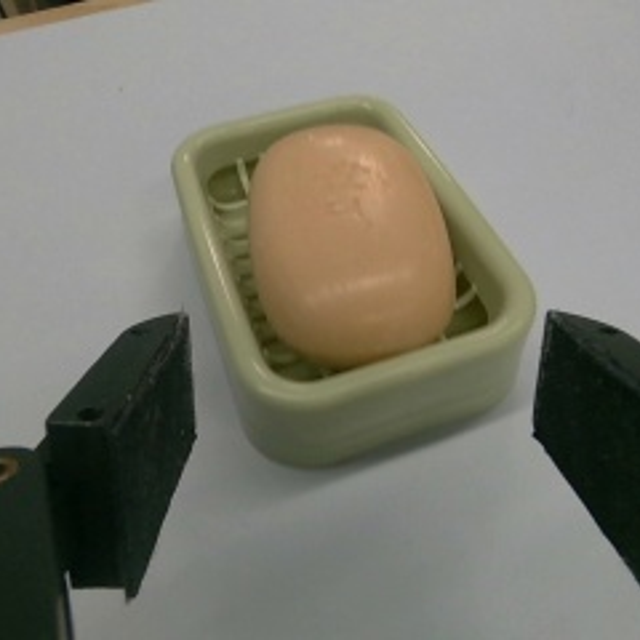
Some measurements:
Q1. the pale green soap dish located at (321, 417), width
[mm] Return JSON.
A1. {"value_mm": 84}

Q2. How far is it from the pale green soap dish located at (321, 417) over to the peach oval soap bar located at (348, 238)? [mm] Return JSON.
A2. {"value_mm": 48}

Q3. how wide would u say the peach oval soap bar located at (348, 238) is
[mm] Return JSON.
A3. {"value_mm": 55}

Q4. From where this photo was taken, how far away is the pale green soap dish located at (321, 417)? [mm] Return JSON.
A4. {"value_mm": 144}

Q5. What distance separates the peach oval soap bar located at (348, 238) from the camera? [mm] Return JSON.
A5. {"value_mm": 154}

